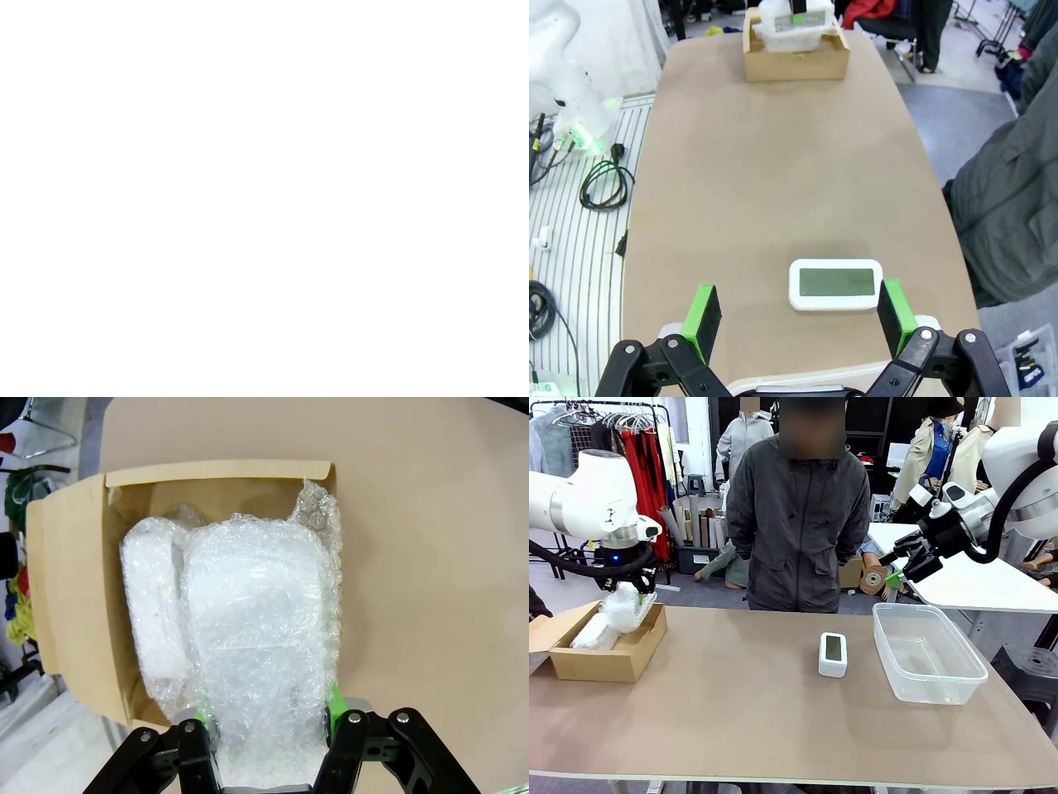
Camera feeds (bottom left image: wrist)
<question>Looking at this photo, what's the depth of the bubble-wrapped clock @ x=255, y=644? (in centimetres)</question>
<answer>10.7 centimetres.</answer>
<question>How far from the bubble-wrapped clock @ x=255, y=644 is the spot at x=487, y=552? (in centimetres)</question>
<answer>30.0 centimetres.</answer>
<question>At what distance from the camera does the spot at x=455, y=446 appear? (in centimetres)</question>
<answer>24.3 centimetres.</answer>
<question>Find the depth of the spot at x=109, y=603. (in centimetres)</question>
<answer>23.8 centimetres.</answer>
